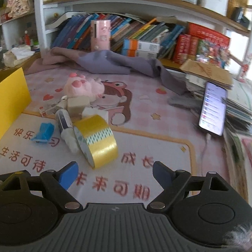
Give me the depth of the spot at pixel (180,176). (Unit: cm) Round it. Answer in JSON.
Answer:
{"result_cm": 8}
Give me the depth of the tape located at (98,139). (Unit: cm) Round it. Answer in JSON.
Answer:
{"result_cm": 20}
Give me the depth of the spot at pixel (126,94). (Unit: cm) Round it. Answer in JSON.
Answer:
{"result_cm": 43}
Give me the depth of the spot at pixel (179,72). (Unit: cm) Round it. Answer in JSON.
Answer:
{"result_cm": 55}
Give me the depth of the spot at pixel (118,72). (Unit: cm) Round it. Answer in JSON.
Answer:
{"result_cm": 51}
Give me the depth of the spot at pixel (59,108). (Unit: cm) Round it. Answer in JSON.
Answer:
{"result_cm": 33}
